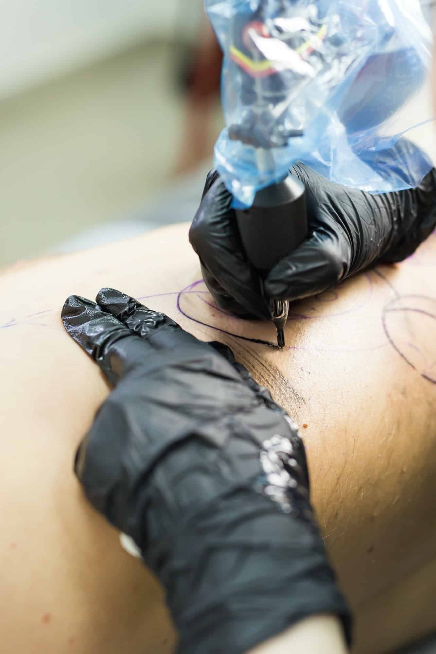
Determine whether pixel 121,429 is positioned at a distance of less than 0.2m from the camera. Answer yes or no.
no

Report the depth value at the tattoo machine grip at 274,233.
0.348m

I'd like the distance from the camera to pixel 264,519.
0.305m

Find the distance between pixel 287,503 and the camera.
0.313m

